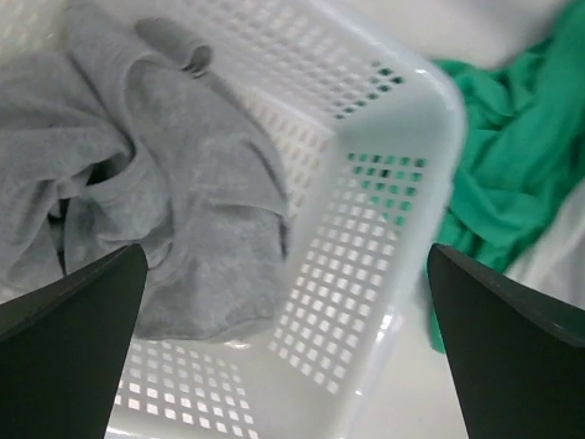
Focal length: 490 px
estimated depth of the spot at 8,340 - 7.9 cm
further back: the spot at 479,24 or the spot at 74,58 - the spot at 479,24
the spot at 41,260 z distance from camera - 26.5 cm
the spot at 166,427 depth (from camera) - 25.6 cm
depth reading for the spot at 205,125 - 29.1 cm
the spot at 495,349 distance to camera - 10.4 cm
